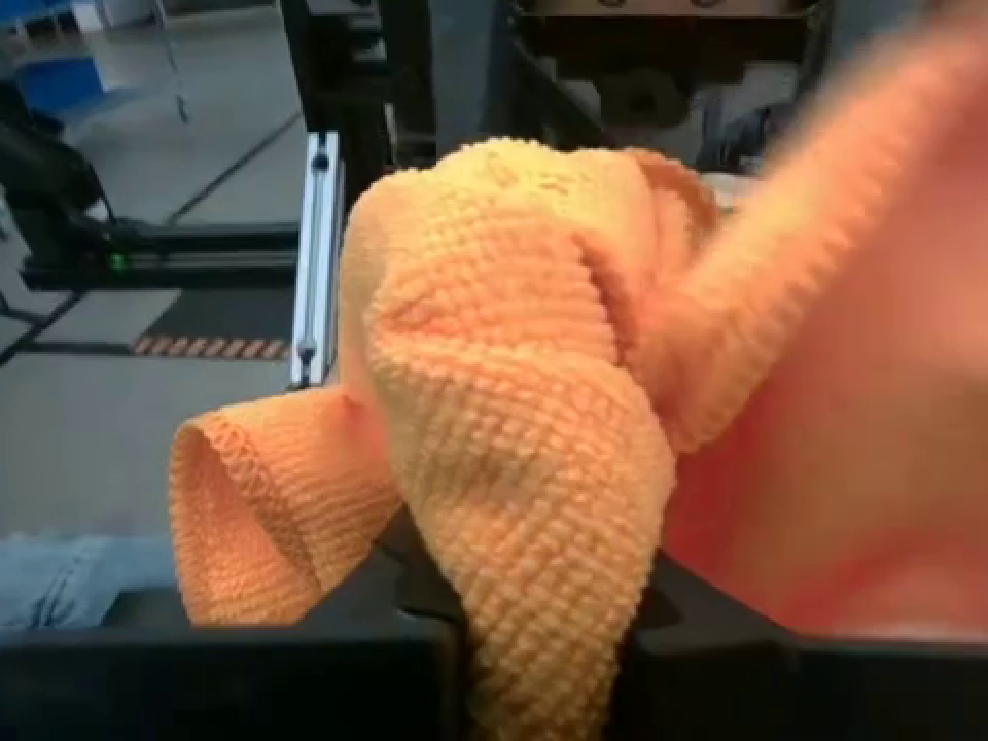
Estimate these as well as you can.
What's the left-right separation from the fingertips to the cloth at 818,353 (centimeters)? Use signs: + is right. 5.5
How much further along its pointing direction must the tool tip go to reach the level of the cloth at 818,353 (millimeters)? 13
